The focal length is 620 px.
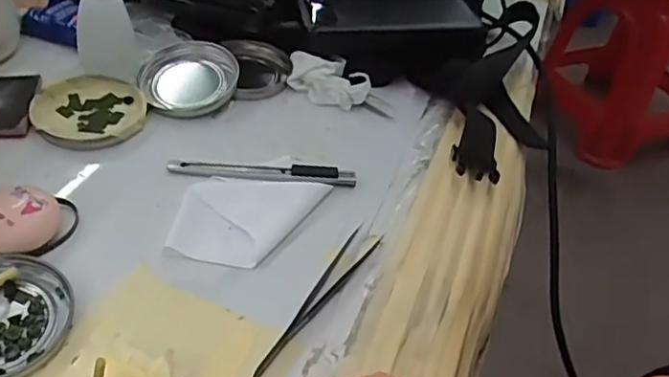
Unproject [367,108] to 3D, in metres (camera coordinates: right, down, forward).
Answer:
(0.026, -0.063, 0.493)

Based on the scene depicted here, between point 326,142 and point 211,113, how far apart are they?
0.091 m

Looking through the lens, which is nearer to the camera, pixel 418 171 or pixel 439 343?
pixel 439 343

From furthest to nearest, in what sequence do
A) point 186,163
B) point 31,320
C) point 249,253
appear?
point 186,163 → point 249,253 → point 31,320

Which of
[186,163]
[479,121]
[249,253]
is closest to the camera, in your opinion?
[249,253]

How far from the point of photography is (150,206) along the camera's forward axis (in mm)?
384

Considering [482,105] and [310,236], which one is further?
[482,105]

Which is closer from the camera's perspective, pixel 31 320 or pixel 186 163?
pixel 31 320

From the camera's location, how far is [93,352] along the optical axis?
0.271 m

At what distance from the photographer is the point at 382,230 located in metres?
0.398

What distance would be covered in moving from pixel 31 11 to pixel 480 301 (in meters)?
0.429

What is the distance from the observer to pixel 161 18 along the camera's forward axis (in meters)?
0.549

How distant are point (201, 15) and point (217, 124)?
0.356 ft

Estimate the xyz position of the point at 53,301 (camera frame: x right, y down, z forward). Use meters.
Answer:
(-0.151, 0.061, 0.321)

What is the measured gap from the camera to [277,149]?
44.1cm

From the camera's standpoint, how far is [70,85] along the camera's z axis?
45.8 cm

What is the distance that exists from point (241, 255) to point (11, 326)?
0.129 meters

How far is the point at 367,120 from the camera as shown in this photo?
486 millimetres

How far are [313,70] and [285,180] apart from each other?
124 millimetres

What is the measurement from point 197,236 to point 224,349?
7.9 centimetres

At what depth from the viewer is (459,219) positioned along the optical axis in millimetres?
410

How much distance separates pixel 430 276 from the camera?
0.371m

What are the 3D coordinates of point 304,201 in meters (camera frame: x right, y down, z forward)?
(-0.020, 0.008, 0.407)
